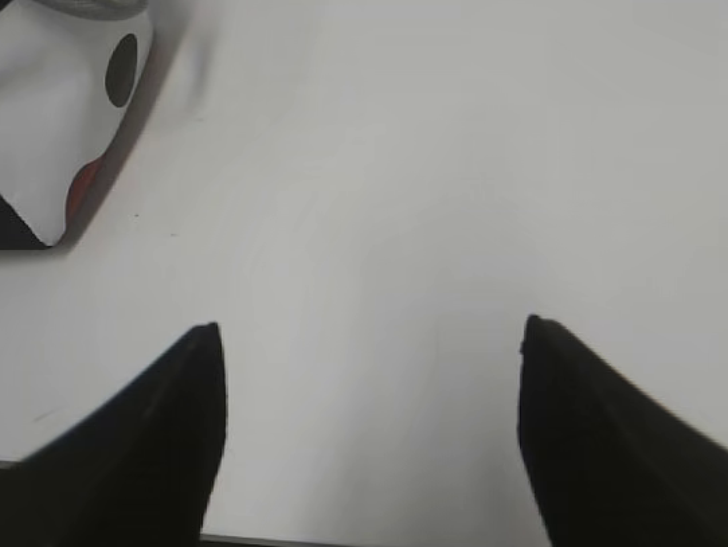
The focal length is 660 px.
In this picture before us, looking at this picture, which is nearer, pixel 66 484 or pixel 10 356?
pixel 66 484

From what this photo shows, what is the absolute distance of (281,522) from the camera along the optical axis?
329 millimetres

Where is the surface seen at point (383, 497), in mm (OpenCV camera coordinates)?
(10, 110, 335)

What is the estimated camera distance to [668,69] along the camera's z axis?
48.8cm

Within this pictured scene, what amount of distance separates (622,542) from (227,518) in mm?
282

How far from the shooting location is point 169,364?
102 mm

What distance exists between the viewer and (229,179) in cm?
43.7

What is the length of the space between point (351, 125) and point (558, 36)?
0.615 ft

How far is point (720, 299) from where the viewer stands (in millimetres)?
388

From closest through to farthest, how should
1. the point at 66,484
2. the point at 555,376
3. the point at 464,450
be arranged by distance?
the point at 66,484 → the point at 555,376 → the point at 464,450

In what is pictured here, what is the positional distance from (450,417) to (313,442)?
0.073m

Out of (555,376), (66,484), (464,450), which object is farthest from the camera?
(464,450)

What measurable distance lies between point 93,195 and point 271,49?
0.176m

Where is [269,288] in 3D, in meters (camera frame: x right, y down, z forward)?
(-0.056, 0.009, 0.395)

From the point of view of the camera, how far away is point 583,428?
0.302ft

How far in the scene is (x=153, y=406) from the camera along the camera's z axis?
0.091 metres

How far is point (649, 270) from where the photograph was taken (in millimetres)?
398

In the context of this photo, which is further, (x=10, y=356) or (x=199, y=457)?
(x=10, y=356)

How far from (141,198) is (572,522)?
0.384m

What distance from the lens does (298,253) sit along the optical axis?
40.8 centimetres

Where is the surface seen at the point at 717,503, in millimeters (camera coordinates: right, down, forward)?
(36, 23, 68)

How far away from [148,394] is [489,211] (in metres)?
0.351
